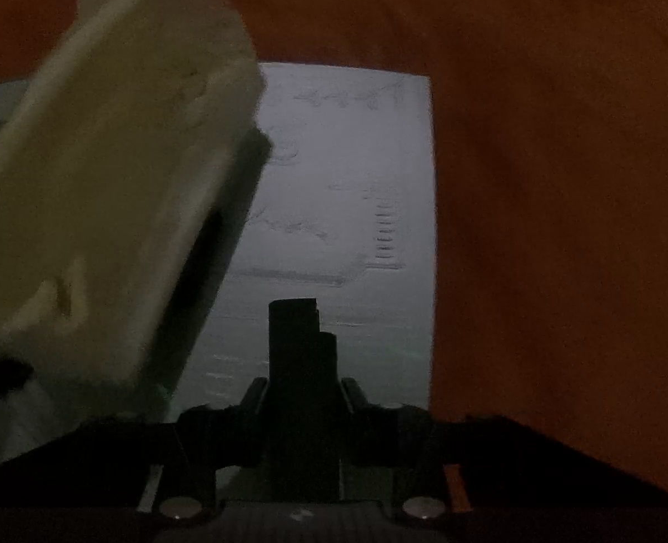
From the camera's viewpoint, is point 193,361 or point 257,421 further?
point 193,361

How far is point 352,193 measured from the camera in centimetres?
21.2

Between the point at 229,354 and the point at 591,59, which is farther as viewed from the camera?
the point at 591,59

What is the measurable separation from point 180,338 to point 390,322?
103mm

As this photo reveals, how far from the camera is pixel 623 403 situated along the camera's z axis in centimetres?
21.1

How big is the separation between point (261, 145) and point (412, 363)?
140mm

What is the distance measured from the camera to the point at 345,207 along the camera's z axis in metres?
0.210

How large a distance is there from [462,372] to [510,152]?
151 mm

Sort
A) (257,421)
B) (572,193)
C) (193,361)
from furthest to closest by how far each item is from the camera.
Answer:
(572,193) → (193,361) → (257,421)

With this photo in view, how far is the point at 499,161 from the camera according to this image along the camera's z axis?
0.254 meters

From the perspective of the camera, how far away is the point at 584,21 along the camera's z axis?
1.001 ft

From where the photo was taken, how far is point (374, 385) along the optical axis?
0.189 meters

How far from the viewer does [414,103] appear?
232 millimetres

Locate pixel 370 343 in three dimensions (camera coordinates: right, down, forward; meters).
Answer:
(0.018, 0.034, 0.194)

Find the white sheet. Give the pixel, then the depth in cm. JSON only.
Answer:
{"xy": [350, 183], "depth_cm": 21.4}

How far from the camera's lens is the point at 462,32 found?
0.286 meters

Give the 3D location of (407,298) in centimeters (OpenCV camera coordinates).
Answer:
(3.6, 1.3, 20.1)

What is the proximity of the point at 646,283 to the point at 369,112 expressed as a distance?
227 millimetres
